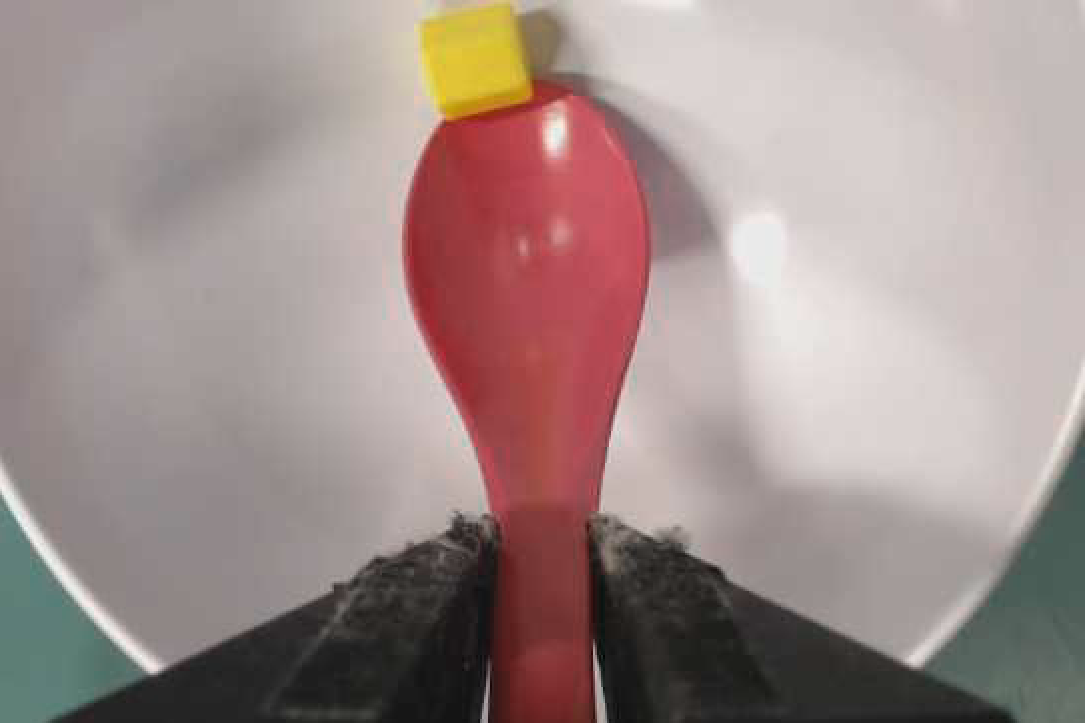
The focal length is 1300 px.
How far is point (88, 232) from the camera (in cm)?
17.0
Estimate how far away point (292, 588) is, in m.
0.188
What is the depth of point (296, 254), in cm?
19.6
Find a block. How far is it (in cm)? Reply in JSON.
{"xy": [476, 56], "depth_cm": 18.4}
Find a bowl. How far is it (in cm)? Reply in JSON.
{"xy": [894, 300], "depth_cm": 18.4}
